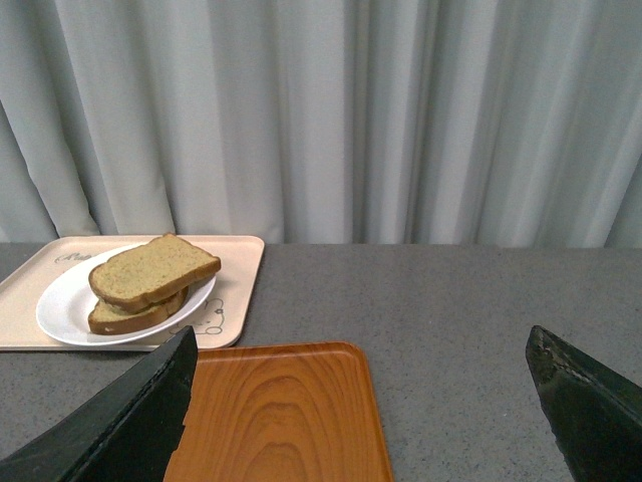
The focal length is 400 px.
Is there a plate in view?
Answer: yep
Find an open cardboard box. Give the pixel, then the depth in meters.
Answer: not in frame
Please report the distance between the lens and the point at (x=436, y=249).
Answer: 0.688 m
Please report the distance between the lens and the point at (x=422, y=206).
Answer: 0.704 m
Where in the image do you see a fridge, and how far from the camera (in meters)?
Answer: no fridge visible
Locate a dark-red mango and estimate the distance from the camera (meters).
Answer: no dark-red mango in view
